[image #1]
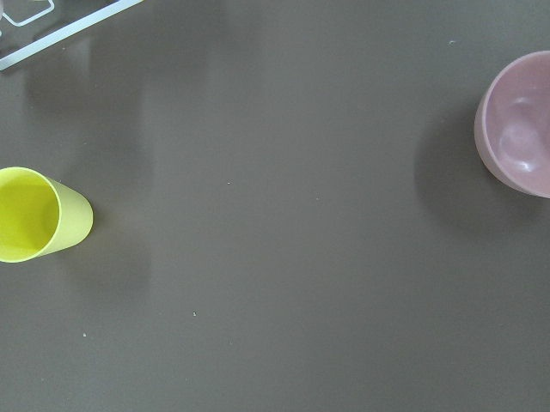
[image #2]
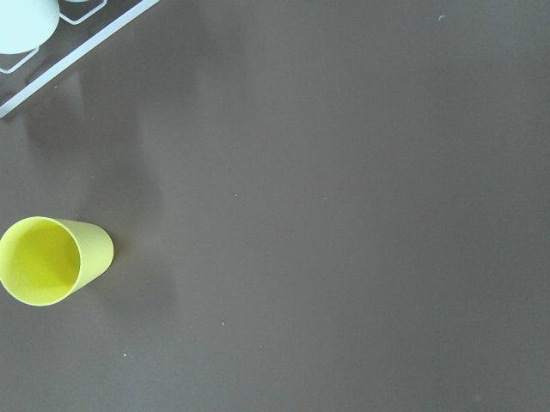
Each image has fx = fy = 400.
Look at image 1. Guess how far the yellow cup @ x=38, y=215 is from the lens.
38.2 cm.
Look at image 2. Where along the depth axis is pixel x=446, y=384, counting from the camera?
39.6 cm.
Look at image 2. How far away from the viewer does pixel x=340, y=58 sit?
39.9 cm.
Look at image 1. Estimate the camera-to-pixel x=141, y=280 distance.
39.0 cm.
